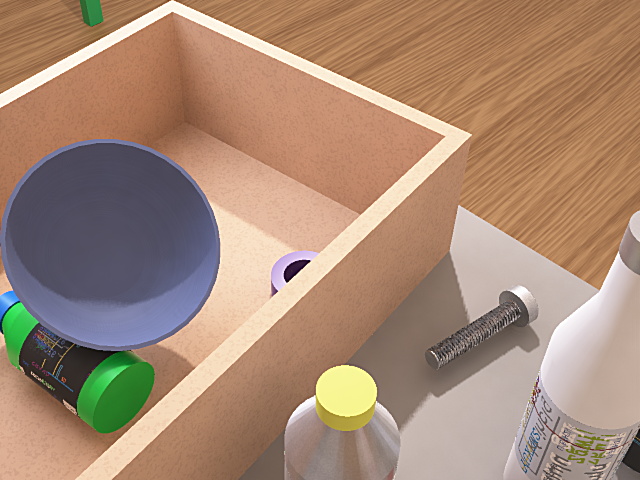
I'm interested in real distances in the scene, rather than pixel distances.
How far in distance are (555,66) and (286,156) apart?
1.74m

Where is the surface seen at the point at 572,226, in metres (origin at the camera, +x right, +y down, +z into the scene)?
(0.556, -0.030, 1.832)

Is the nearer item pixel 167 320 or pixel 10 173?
pixel 167 320

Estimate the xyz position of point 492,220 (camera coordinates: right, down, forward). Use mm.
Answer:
(382, -43, 1839)

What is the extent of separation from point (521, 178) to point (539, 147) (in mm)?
133

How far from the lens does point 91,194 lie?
0.58 m

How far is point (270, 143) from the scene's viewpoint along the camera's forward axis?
0.73 meters

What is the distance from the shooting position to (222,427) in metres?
0.48

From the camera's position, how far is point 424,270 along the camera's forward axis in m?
0.66

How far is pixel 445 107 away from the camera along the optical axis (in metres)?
2.13

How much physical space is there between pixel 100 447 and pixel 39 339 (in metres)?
0.08

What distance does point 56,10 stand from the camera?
242.2 cm

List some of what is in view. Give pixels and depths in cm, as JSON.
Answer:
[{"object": "bowl", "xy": [110, 244], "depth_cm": 58.3}, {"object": "bolt", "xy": [485, 326], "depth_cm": 60.3}]

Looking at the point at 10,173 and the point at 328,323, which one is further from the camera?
the point at 10,173

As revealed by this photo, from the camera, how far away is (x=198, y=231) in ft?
1.91

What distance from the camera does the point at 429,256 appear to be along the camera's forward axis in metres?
0.65

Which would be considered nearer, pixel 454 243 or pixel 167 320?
pixel 167 320

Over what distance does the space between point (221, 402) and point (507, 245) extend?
322 millimetres
